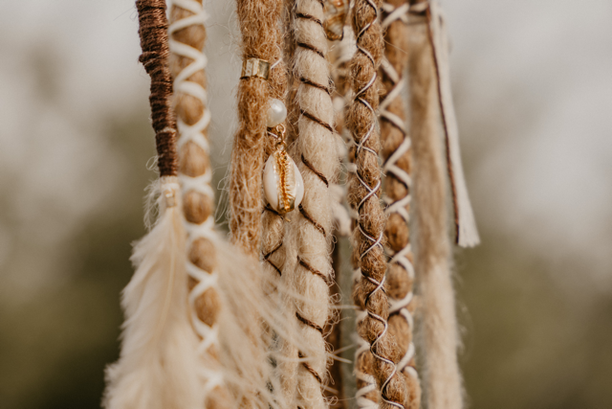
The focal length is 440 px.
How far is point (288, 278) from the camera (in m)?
0.138
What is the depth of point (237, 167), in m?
0.128
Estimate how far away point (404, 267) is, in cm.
16.9
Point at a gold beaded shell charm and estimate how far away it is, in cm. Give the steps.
Pixel: (282, 176)
Edges: (276, 125), (286, 213)
Size in pixels = √((286 − 276)² + (213 − 125)²) = 89 px
True size ≈ 2.6 cm
Distance from the camera = focal length × true size ÷ size in pixels = 440 × 2.6 ÷ 89 = 12.9 cm
